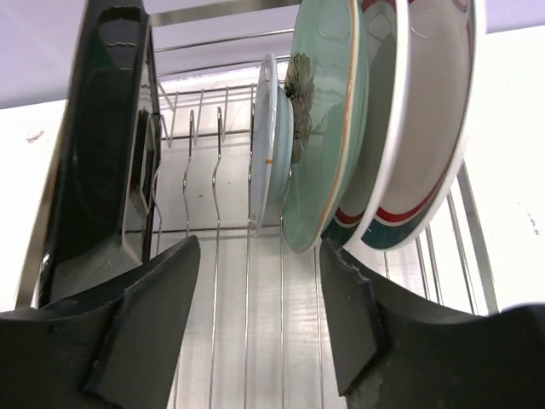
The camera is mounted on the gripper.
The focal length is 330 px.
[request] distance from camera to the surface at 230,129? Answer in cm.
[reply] 38.7 cm
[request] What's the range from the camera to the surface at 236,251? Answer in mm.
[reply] 331 mm
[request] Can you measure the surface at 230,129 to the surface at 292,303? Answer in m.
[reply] 0.208 m
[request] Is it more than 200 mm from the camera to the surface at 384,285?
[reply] no
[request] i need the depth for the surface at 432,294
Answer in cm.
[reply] 28.8 cm
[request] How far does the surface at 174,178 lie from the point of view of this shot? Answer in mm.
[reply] 375 mm
